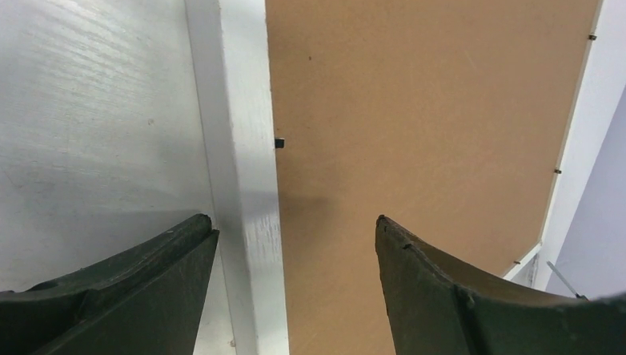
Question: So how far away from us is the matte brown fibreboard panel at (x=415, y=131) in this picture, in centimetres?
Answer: approximately 22 centimetres

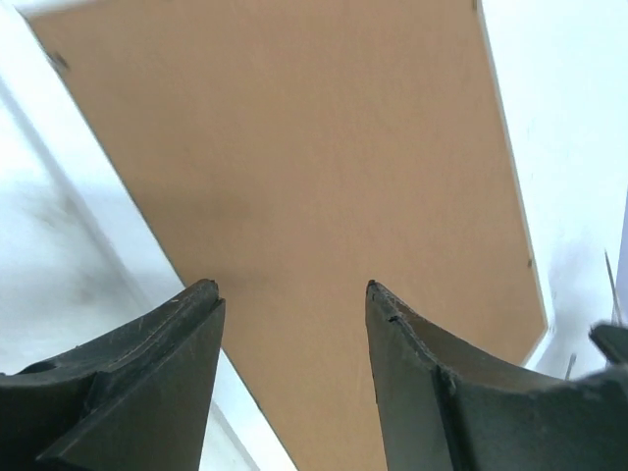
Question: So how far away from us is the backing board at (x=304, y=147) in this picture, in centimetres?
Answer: approximately 25 centimetres

